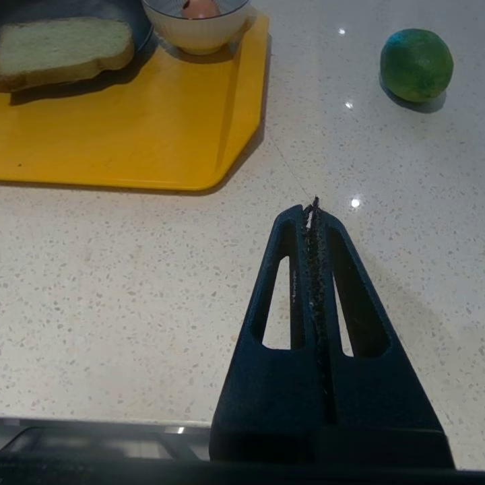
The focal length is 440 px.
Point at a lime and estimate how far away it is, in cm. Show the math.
Location: (416, 62)
Opposite edges: (380, 66), (453, 66)
Apparent size = 453 − 380 = 73 px
True size ≈ 6.7 cm
Depth = focal length × true size ÷ apparent size = 440 × 6.7 ÷ 73 = 40.4 cm
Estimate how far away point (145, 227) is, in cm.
36.4
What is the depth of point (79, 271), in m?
0.342
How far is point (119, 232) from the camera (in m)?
0.361
